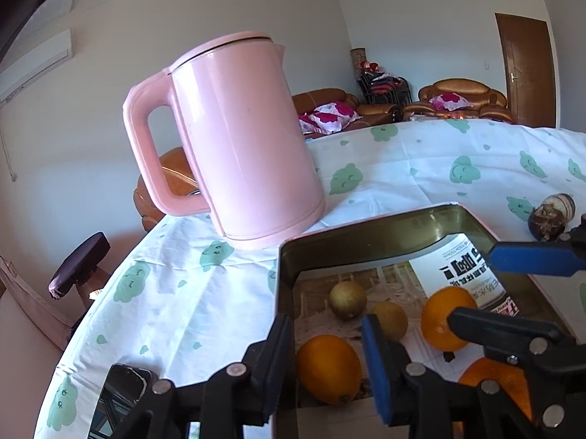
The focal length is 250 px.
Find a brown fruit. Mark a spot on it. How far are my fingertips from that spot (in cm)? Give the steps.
Where the fingertips would meet: at (324, 323), depth ≈ 13.1 cm
Brown fruit: at (347, 298), depth ≈ 16.3 cm
Forward = object depth - fingertip depth = 16.3 - 13.1 = 3.2 cm
Right of the fingertips ≈ 1.5 cm
Down from the fingertips ≈ -0.8 cm
Distance = sqrt(forward^2 + right^2 + down^2) = sqrt(3.2^2 + 1.5^2 + (-0.8)^2) = 3.6 cm
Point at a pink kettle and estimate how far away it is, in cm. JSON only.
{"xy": [227, 94], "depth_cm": 18.6}
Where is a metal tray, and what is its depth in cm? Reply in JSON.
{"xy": [379, 238], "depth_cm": 19.7}
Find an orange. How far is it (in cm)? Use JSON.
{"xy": [328, 368], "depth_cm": 11.6}
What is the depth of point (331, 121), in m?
2.366
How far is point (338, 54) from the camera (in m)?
3.126
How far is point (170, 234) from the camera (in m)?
0.309
